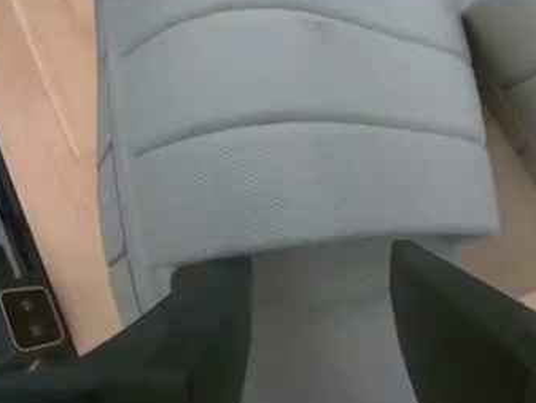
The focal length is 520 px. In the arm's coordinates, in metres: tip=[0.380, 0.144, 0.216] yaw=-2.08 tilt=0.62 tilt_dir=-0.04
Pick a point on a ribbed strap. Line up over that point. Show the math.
Ribbed strap: at (299, 102)
Going straight down, the gripper lands at: (330, 256)
Gap right in the picture ≈ -0.003 m
Gap up in the picture ≈ 0.030 m
Picture right, in the arm's axes = (cos(yaw), sin(yaw)) = (cos(-2.08), sin(-2.08)) = (-0.487, -0.873)
Picture up, in the arm's axes = (-sin(yaw), cos(yaw)) = (0.873, -0.487)
Move = gap right × picture right + gap up × picture up = -0.003 × (-0.487, -0.873) + 0.030 × (0.873, -0.487) = (0.028, -0.012) m
Target = tip + move = (0.380, 0.144) + (0.028, -0.012) = (0.408, 0.132) m
Distance to move = √(0.028² + (-0.012)²) = 0.030 m
Lined up already (within 0.02 m)? 0.030 ≥ 0.02, so no
